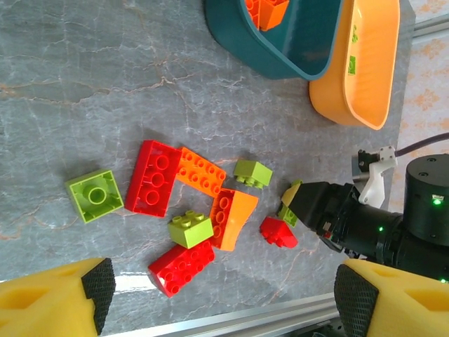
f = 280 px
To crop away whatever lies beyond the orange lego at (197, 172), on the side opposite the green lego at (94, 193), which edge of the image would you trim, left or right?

Right

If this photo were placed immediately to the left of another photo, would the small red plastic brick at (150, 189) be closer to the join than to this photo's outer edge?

No

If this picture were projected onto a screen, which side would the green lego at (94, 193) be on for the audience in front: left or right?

Left

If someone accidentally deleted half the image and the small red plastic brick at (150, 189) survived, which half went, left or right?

Right

